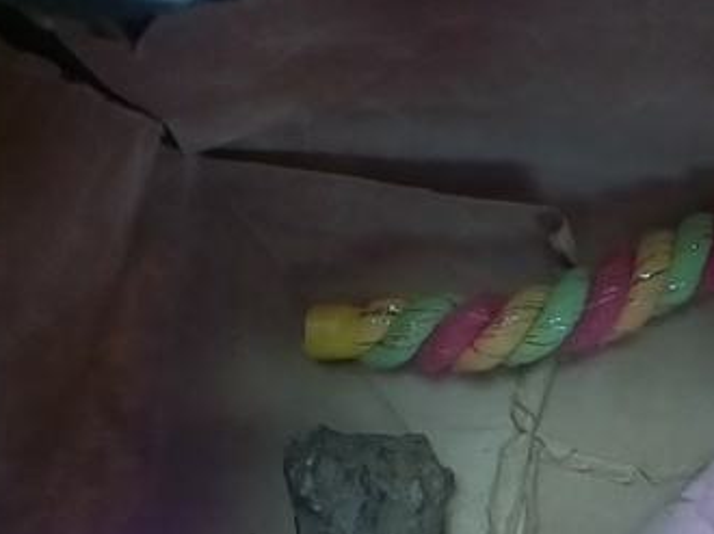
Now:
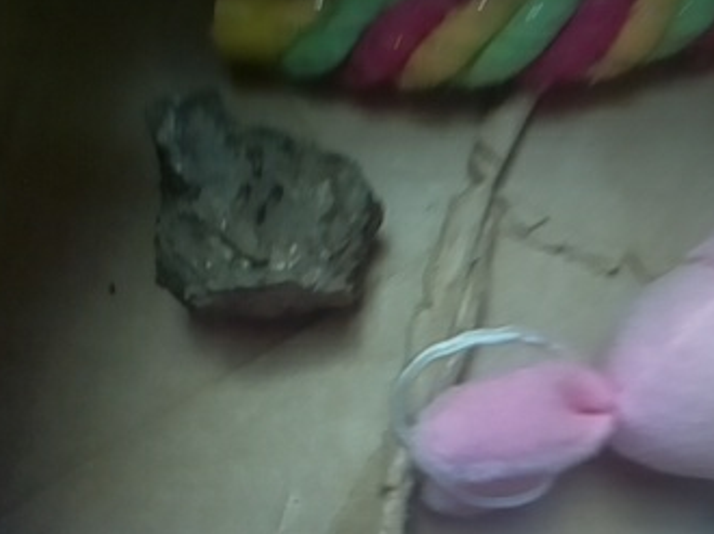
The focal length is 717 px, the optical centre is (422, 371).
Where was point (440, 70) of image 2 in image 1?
[482, 362]
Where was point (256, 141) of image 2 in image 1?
[361, 459]
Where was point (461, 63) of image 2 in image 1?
[499, 357]
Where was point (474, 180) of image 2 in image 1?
[517, 430]
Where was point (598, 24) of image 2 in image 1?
[601, 316]
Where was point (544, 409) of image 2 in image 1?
out of view
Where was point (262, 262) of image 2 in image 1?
out of view
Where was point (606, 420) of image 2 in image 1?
out of view
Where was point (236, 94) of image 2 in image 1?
[319, 370]
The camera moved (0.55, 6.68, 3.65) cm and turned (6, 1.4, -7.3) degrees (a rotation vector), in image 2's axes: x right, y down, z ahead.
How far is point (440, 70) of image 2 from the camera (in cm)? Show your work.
In image 1: (482, 362)
Lens distortion: small
Without the rotation = (482, 362) rotated by (-6, -1.4, 7.3) degrees = (461, 444)
Disparity in y = 444 - 70 = 374 px
Pixels from centre = 444 - 371 = 73 px
Depth = (focal length · move down - pixels from centre · move ahead) / disparity = (717 · 6.68 - 73 · 3.65) / 374 = (4789.56 - 266.45) / 374 = 4523.11 / 374 = 12.1 cm
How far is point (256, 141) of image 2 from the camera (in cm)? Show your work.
In image 1: (361, 459)
Lens distortion: small
Without the rotation = (361, 459) rotated by (-6, -1.4, 7.3) degrees = (326, 527)
Disparity in y = 527 - 141 = 386 px
Pixels from centre = 527 - 371 = 156 px
Depth = (focal length · move down - pixels from centre · move ahead) / disparity = (717 · 6.68 - 156 · 3.65) / 386 = (4789.56 - 569.4) / 386 = 4220.16 / 386 = 10.9 cm
